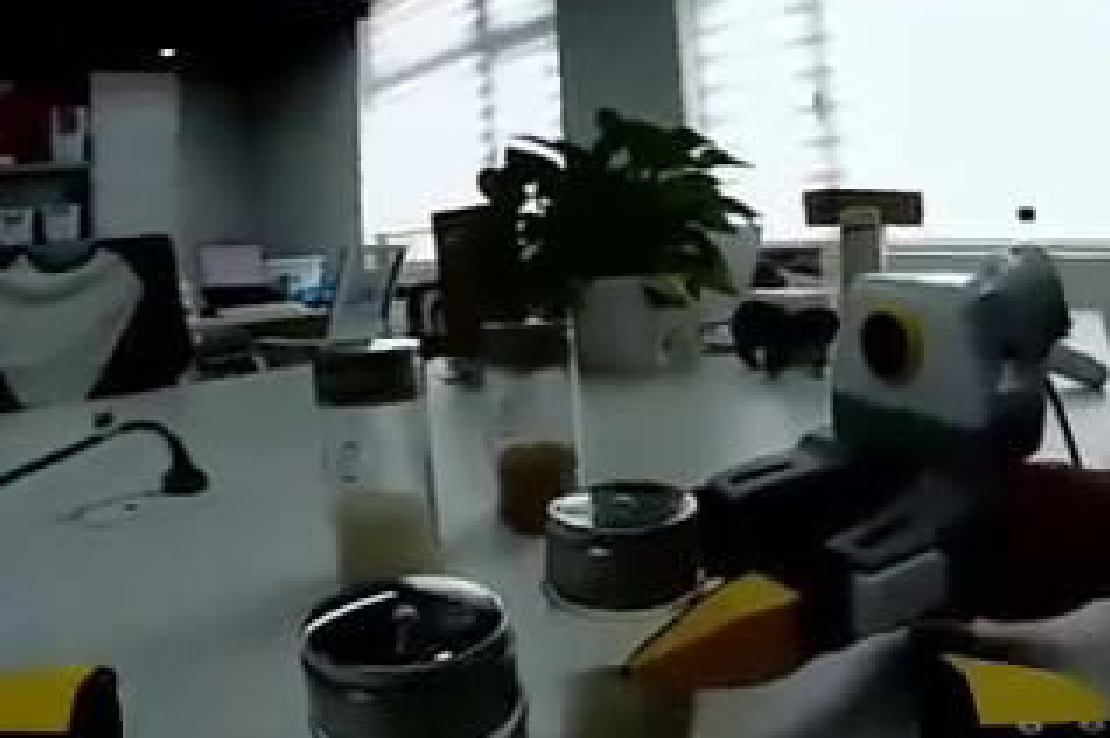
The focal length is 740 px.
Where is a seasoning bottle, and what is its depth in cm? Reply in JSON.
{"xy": [369, 382], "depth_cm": 32.5}
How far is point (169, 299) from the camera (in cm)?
109.6
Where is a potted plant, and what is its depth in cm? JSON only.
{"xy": [618, 218], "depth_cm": 98.7}
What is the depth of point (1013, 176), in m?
1.89
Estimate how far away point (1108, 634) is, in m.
0.22
